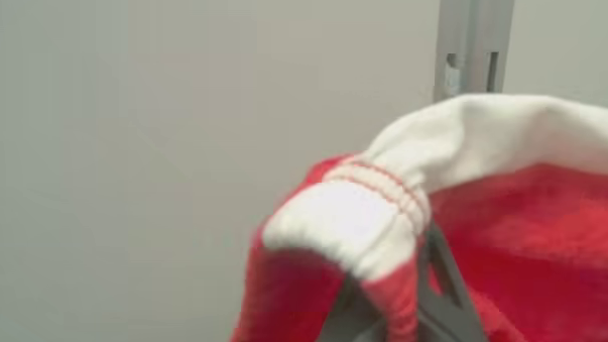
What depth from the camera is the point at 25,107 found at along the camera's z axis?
1.018 feet

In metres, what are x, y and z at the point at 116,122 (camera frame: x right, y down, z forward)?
(-0.112, -0.029, 0.325)

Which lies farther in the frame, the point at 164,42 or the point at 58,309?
the point at 58,309

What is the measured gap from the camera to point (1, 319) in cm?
35.0

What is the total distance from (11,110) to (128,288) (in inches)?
5.35

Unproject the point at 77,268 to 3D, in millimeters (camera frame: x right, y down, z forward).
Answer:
(-149, 66, 351)

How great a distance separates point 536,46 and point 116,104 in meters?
0.319

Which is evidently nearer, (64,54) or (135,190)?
(64,54)

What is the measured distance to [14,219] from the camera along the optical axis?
33.1cm

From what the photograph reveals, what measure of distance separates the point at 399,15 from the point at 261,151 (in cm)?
13.6

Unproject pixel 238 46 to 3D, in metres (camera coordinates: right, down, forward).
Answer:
(-0.039, -0.078, 0.326)

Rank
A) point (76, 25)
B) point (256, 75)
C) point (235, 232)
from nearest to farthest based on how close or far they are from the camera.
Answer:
point (76, 25) → point (256, 75) → point (235, 232)

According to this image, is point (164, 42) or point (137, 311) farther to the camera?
point (137, 311)

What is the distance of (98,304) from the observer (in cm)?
36.3

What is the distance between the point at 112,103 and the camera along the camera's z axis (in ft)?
1.051

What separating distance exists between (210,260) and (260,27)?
0.169m

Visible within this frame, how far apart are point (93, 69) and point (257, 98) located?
0.096 meters

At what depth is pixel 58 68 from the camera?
12.09 inches

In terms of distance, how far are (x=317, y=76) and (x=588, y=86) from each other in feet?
0.845

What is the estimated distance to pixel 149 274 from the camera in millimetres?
364

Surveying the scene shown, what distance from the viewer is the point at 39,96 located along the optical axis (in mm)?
311

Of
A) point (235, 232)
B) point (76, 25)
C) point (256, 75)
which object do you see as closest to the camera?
point (76, 25)

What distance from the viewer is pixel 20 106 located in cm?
31.0
